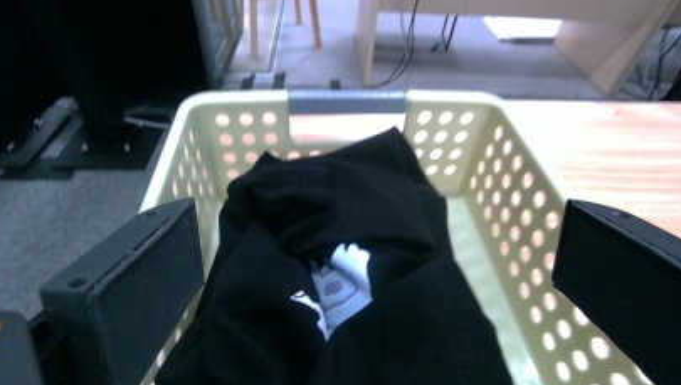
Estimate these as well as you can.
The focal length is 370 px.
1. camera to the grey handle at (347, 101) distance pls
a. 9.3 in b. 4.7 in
a. 9.3 in
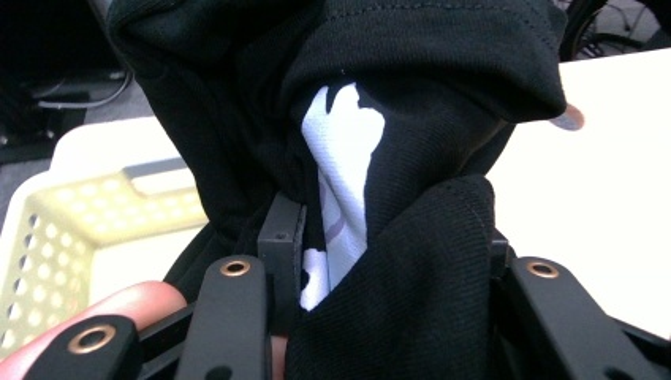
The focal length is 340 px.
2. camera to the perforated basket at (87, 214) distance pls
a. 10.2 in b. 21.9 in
a. 10.2 in
